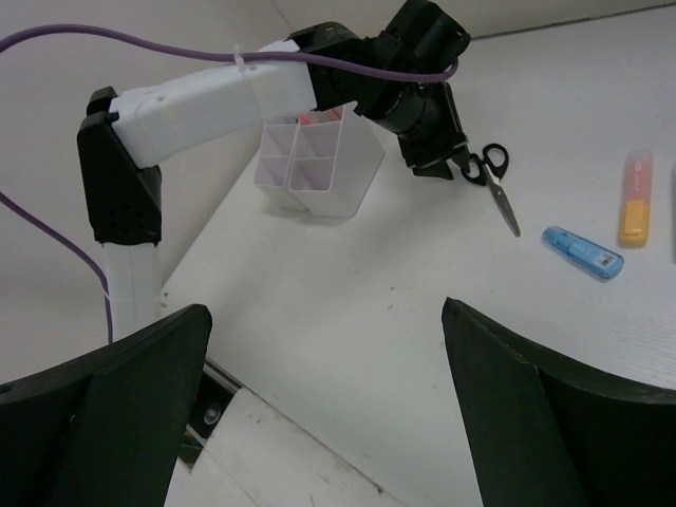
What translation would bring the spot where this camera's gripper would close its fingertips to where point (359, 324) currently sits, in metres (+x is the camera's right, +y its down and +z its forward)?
(0.031, 0.069, 0.394)

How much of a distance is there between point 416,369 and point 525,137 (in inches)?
13.41

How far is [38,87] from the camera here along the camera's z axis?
0.687 m

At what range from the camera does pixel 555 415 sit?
71 mm

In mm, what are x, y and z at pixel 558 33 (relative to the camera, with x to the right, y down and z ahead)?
(335, -343, 634)

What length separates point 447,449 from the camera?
15.94 inches

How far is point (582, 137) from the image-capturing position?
0.508 m

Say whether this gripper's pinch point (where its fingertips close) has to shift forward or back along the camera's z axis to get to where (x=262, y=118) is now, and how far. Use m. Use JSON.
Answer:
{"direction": "forward", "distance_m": 0.236}

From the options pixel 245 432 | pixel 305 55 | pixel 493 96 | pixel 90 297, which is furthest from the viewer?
pixel 90 297

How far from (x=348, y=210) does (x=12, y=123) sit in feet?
1.852

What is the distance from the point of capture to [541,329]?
417 mm

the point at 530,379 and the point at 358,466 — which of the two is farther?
the point at 358,466

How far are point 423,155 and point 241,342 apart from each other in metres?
0.387

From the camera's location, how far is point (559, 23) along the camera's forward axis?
0.663m

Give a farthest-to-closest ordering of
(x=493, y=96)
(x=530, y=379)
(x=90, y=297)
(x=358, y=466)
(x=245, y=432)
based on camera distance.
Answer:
1. (x=90, y=297)
2. (x=493, y=96)
3. (x=245, y=432)
4. (x=358, y=466)
5. (x=530, y=379)

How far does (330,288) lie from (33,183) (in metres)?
0.545

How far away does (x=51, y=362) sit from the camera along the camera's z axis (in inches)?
30.36

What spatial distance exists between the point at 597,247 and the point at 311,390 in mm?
363

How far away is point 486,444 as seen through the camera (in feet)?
0.346

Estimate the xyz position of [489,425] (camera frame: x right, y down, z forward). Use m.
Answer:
(0.037, 0.042, 0.103)

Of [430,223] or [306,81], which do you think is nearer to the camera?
[306,81]

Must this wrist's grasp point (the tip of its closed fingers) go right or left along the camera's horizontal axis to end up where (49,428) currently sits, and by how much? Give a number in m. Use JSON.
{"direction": "left", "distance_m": 0.042}

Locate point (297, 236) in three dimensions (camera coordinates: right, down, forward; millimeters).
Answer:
(-73, -35, 713)

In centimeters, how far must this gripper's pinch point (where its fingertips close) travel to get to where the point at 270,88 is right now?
28.5

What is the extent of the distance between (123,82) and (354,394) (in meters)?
0.705

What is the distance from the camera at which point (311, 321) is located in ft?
1.943

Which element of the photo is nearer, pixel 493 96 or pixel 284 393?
pixel 284 393
